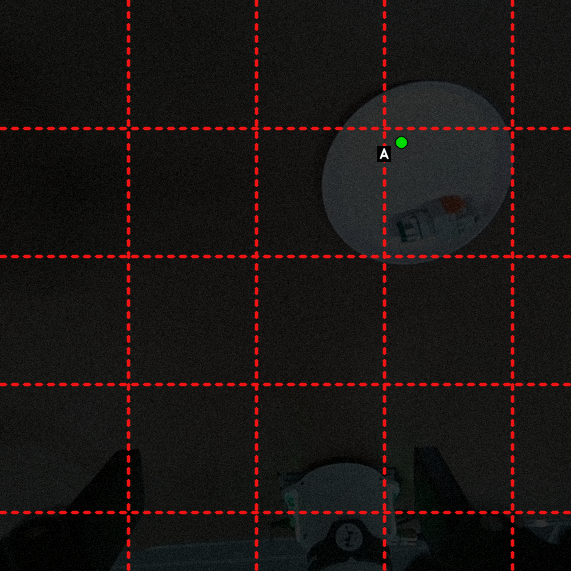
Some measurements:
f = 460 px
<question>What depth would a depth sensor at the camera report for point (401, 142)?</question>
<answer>43.9 centimetres</answer>
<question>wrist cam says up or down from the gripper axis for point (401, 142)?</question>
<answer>up</answer>
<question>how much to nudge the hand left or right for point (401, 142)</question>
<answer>right: 10.2 centimetres</answer>
